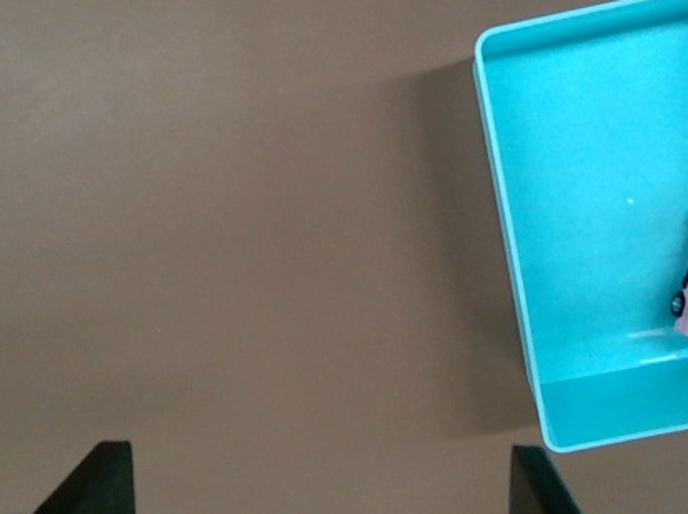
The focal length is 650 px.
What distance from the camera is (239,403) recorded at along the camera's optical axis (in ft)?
2.008

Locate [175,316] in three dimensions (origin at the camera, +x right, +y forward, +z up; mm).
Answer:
(-153, 598, -54)

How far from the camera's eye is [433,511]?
622 millimetres

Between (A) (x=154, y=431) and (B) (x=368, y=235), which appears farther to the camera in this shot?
(A) (x=154, y=431)

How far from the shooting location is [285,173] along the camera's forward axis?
1.847ft

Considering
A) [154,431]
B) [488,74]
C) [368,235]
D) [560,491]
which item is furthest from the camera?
[154,431]

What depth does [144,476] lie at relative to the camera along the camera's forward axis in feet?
2.082

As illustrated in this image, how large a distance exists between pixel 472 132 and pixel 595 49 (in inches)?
4.84

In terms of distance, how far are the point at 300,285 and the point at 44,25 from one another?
314mm

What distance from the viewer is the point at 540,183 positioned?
1.802ft

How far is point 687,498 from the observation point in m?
0.601

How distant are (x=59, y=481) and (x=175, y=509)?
0.381 ft

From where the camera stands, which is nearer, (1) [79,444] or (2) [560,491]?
(2) [560,491]

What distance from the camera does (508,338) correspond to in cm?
58.1

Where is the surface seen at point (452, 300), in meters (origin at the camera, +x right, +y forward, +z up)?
(0.097, 0.576, -0.038)

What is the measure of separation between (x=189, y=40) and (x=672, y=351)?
504 millimetres

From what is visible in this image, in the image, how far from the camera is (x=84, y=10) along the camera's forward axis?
21.48 inches
